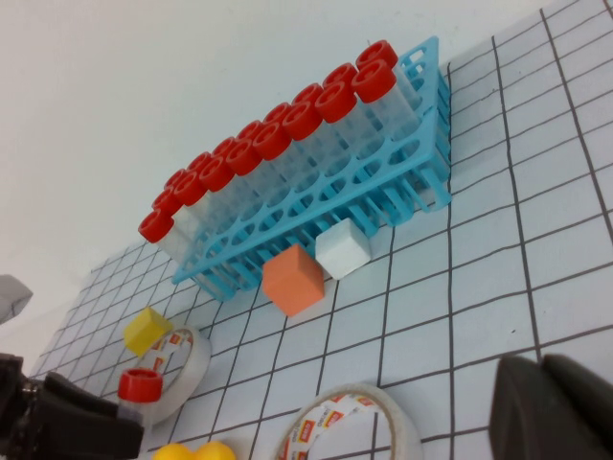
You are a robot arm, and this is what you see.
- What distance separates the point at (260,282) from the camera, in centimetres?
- 50.3 centimetres
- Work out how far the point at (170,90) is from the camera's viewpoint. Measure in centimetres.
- 63.9 centimetres
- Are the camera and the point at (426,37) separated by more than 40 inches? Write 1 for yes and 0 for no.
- 0
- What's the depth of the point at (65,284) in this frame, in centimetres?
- 86.9 centimetres
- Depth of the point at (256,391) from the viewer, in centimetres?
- 40.6 centimetres
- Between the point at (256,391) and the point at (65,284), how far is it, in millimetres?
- 563 millimetres
